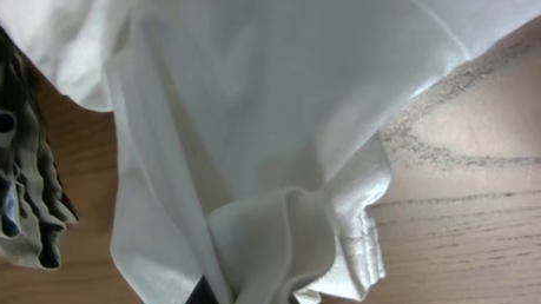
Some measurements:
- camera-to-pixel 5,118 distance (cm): 20.0
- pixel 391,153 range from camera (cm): 19.6
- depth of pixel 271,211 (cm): 8.9
